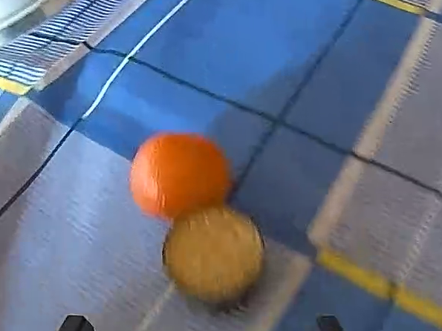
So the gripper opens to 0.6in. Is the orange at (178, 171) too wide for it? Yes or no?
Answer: Yes.
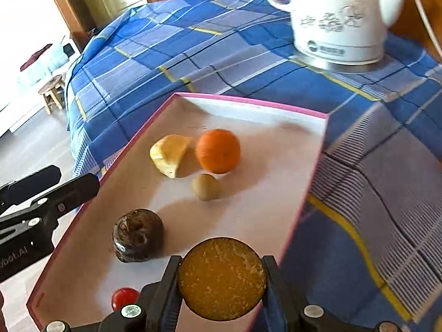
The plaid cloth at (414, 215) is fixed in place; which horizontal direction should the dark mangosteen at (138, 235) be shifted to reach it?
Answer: right
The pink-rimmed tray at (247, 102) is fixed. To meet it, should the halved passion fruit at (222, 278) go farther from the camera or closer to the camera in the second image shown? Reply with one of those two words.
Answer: farther
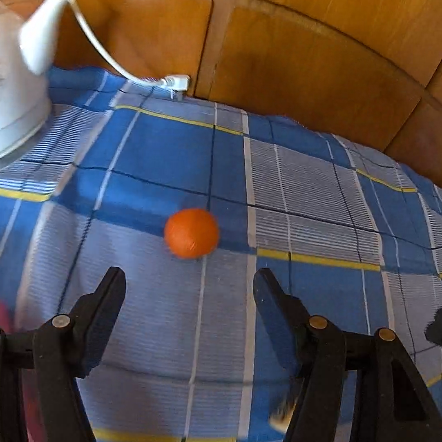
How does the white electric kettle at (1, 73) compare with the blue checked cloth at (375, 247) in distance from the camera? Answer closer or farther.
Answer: closer
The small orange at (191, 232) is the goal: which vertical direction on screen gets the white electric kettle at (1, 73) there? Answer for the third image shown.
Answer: down
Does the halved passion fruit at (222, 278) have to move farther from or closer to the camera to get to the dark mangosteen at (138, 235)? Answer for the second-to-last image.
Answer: farther
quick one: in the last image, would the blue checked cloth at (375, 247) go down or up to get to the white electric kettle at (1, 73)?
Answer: up
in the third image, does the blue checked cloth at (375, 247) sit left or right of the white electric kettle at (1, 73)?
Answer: right
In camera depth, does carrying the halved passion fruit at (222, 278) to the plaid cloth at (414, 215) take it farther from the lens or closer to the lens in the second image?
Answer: farther
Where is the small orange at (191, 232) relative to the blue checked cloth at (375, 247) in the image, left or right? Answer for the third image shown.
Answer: left
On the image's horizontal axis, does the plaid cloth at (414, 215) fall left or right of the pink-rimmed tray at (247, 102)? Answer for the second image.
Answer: right
